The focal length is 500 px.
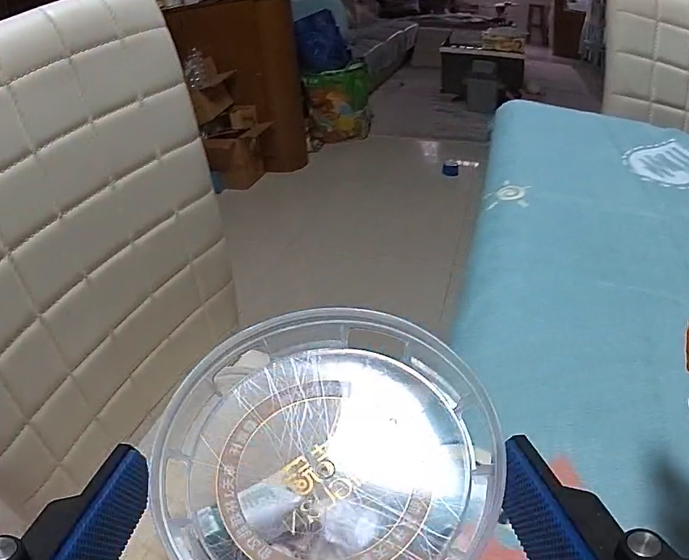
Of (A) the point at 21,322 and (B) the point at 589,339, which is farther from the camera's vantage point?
(A) the point at 21,322

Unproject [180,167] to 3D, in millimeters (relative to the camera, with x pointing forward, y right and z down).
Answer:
(497, -172, -120)

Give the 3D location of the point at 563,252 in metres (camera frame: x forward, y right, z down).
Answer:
(0.304, 0.143, -0.019)

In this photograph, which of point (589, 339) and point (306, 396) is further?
point (589, 339)

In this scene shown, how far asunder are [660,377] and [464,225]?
1.694 metres

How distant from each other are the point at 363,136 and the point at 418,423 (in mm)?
2691

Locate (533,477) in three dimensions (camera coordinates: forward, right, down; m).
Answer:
(0.094, 0.040, 0.041)

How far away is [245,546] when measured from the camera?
10.6 centimetres

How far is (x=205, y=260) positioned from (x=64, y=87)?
0.860 feet

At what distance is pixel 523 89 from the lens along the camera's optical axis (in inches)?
126.05

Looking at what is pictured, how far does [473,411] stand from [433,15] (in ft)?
18.506

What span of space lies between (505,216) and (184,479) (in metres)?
0.299

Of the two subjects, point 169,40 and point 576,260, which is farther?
point 169,40

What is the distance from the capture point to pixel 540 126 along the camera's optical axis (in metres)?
0.517

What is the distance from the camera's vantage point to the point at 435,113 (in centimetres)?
303.1

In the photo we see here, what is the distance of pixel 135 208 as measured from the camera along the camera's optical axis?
456mm

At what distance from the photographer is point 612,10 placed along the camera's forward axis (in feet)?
1.892

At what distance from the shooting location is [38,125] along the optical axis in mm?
346

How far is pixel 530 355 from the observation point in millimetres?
232

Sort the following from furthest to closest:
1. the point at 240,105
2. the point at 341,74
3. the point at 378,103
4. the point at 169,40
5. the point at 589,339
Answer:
the point at 378,103
the point at 341,74
the point at 240,105
the point at 169,40
the point at 589,339

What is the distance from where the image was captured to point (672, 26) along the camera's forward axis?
0.552m

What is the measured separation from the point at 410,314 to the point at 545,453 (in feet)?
4.195

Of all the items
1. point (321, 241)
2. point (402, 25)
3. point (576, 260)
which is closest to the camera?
point (576, 260)
